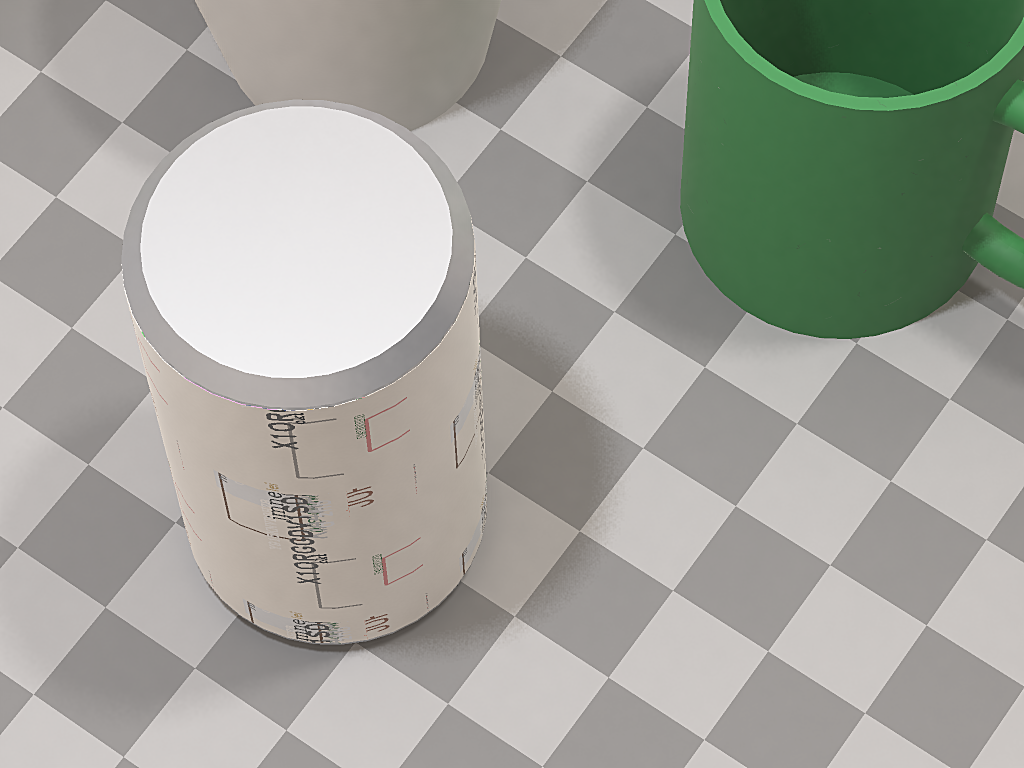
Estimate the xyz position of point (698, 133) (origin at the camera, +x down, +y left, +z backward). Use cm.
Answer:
(-5.4, -4.0, -67.9)

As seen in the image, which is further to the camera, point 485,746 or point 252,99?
point 252,99

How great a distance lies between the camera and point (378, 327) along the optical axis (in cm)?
57.7

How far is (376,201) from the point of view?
589mm

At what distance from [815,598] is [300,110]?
6.61 inches

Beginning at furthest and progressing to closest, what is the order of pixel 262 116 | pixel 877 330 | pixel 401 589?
1. pixel 877 330
2. pixel 401 589
3. pixel 262 116

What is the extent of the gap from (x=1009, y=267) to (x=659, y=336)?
0.080 metres

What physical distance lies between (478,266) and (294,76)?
2.41 inches

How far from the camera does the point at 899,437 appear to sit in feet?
2.299

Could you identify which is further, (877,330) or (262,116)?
(877,330)

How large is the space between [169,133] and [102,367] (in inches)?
2.47

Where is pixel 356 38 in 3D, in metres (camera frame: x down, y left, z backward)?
(-0.075, 0.034, -0.680)

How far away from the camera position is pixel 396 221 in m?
0.587

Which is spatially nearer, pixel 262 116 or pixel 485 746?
pixel 262 116

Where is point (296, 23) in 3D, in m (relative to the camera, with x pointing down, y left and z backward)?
(-0.077, 0.046, -0.674)

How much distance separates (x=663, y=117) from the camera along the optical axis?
73.9cm

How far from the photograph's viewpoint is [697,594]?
0.684 m

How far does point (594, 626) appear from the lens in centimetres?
68.1

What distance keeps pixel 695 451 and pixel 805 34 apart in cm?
10.2

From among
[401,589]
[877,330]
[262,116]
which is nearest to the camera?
[262,116]

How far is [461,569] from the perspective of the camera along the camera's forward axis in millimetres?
677

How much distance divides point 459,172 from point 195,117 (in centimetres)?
6.4

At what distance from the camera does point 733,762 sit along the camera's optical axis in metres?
0.667
